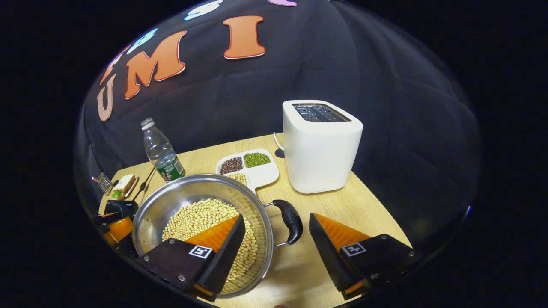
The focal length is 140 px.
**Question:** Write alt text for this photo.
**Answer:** A gripper with orange-and-black fingers reaches over a metal pan of pale beans on a wooden table, with a bottle, a divided dish and a white appliance behind it.

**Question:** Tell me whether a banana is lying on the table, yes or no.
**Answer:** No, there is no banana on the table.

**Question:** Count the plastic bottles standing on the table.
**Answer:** There is one plastic bottle on the table.

**Question:** In three-dimensional space, how far apart are the divided dish seen at (250, 167) and the pot seen at (171, 201)? Tell me briefly.
**Answer:** That's roughly 220 mm.

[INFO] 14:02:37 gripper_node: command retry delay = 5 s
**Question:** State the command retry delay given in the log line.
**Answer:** 5 s

